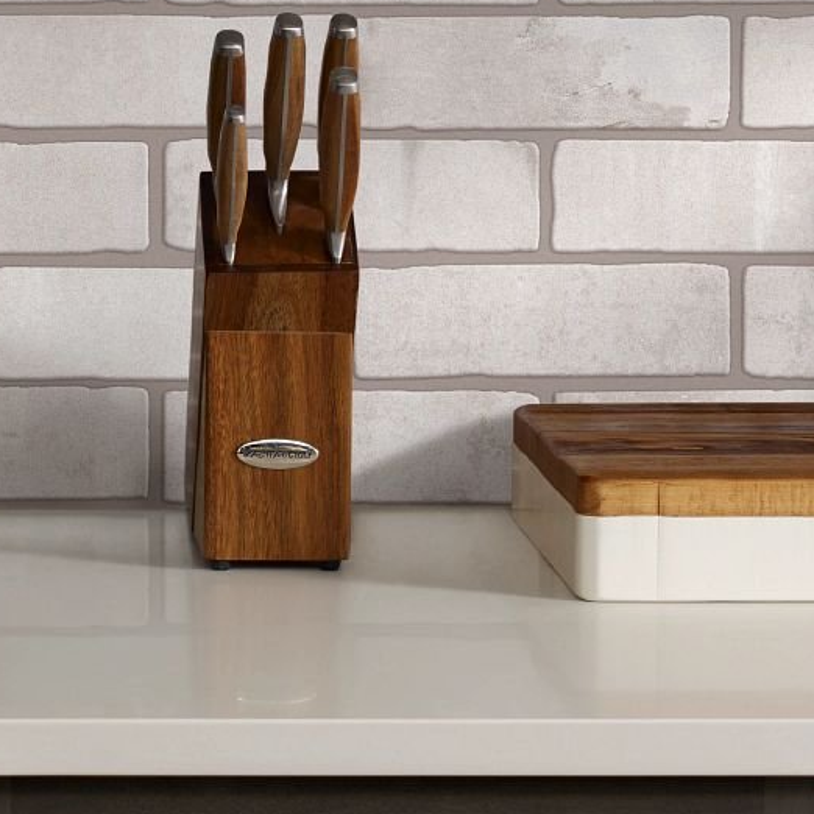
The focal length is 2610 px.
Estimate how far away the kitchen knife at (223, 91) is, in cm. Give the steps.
Edge pixels: (225, 29), (211, 170)
Physical span across the view ≈ 9.6 cm
Span in pixels = √((225 - 211)² + (170 - 29)²) = 142 px
Distance = focal length × physical span / span in pixels = 2610 × 9.6 / 142 = 176.5 cm
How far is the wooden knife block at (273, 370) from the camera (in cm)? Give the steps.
Edge pixels: (293, 172), (278, 563)
Physical span across the view ≈ 26.5 cm
Span in pixels = √((293 - 278)² + (563 - 172)²) = 391 px
Distance = focal length × physical span / span in pixels = 2610 × 26.5 / 391 = 176.9 cm
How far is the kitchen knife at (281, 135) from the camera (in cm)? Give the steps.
Edge pixels: (292, 13), (276, 229)
Physical span across the view ≈ 14.9 cm
Span in pixels = √((292 - 276)² + (229 - 13)²) = 217 px
Distance = focal length × physical span / span in pixels = 2610 × 14.9 / 217 = 179.2 cm
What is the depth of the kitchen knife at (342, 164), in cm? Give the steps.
Edge pixels: (340, 65), (340, 262)
Physical span across the view ≈ 13.2 cm
Span in pixels = 262 - 65 = 197 px
Distance = focal length × physical span / span in pixels = 2610 × 13.2 / 197 = 174.9 cm
